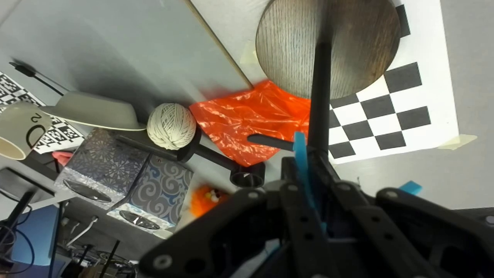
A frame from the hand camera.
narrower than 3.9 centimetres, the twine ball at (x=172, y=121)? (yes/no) no
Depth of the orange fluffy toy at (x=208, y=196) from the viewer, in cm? about 68.1 centimetres
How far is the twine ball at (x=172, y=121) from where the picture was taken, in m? about 0.451 metres
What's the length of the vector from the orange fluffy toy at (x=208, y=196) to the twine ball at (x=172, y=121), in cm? about 28.5 centimetres
